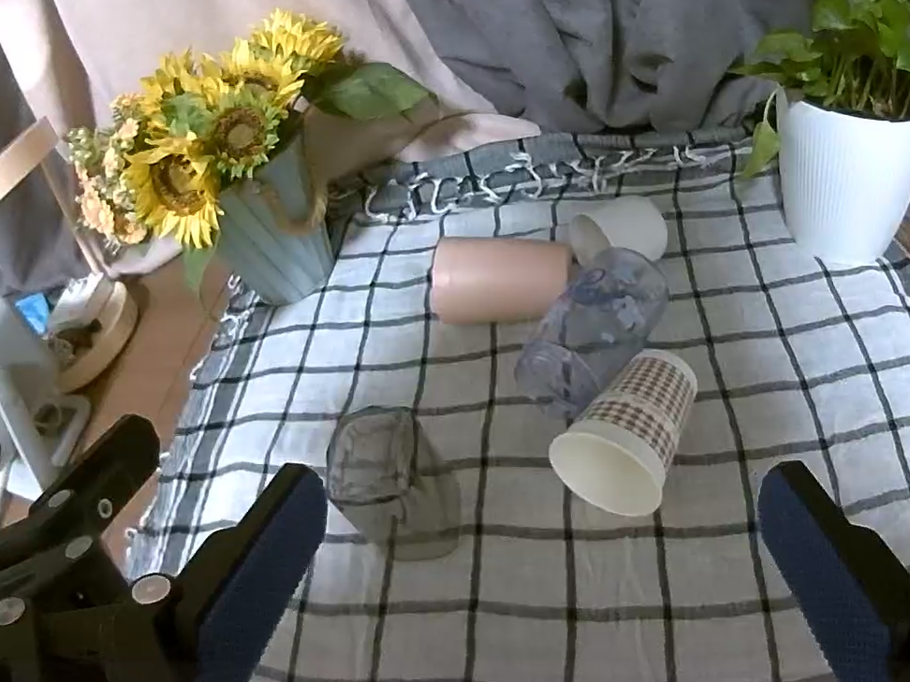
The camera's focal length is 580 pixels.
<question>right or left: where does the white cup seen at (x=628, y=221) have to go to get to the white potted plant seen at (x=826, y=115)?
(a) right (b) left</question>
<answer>(a) right</answer>
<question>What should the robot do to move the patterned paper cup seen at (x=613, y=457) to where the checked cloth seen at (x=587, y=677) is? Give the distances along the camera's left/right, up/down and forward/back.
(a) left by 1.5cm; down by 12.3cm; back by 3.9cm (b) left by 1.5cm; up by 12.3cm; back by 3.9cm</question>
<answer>(a) left by 1.5cm; down by 12.3cm; back by 3.9cm</answer>
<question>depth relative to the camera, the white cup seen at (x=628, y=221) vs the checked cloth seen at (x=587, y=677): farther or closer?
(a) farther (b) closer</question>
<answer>(a) farther</answer>
